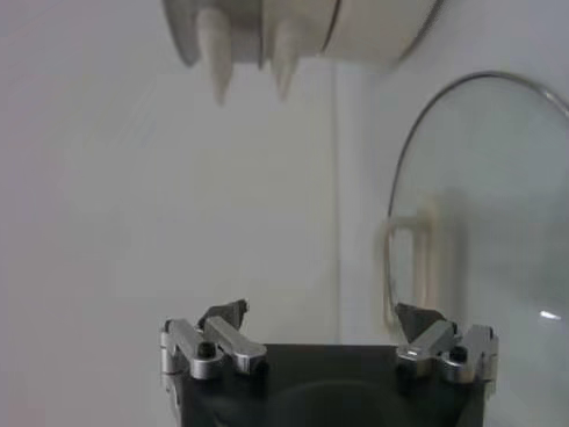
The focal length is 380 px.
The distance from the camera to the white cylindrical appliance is 29 cm.
